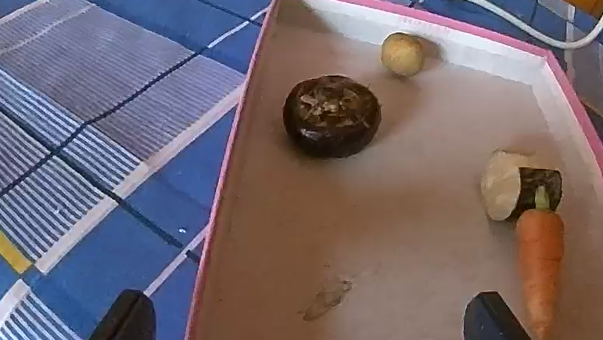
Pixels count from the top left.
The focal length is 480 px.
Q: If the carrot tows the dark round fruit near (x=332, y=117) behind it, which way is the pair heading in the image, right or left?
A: right
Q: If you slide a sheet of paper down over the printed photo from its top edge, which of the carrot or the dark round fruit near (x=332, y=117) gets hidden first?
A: the dark round fruit
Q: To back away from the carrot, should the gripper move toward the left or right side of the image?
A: left
